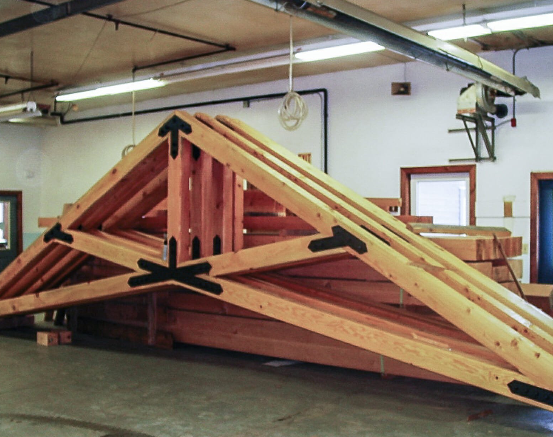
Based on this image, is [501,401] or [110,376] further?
[110,376]

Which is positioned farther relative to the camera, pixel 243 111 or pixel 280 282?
pixel 243 111

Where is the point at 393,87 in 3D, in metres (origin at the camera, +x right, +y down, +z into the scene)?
(1.70, -1.89, 9.79)

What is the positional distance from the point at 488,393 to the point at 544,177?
13.0ft

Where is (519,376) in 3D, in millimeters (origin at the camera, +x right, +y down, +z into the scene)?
(1597, 1040, 4410)

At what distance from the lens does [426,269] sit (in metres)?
4.96

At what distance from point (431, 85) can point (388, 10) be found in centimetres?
202

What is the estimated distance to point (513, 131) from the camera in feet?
29.4

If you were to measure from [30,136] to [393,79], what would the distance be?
9194 mm

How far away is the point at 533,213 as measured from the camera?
8806 millimetres

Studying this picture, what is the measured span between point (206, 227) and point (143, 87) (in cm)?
477

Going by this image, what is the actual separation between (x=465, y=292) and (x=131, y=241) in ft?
12.5

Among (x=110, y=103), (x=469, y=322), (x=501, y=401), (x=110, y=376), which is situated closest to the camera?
(x=469, y=322)

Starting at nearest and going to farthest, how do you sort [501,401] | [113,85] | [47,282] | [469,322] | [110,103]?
[469,322] < [501,401] < [47,282] < [113,85] < [110,103]

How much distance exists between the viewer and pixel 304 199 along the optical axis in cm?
552

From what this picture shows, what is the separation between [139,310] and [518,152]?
17.4 ft

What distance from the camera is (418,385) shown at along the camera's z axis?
19.9 ft

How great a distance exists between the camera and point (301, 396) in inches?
225

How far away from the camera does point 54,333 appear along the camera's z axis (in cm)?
834

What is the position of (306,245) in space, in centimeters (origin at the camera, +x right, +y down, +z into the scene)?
(25, 22, 547)

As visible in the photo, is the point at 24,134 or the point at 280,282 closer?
the point at 280,282

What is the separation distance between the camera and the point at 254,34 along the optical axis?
9.10m

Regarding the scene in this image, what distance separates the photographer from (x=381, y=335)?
4991 mm
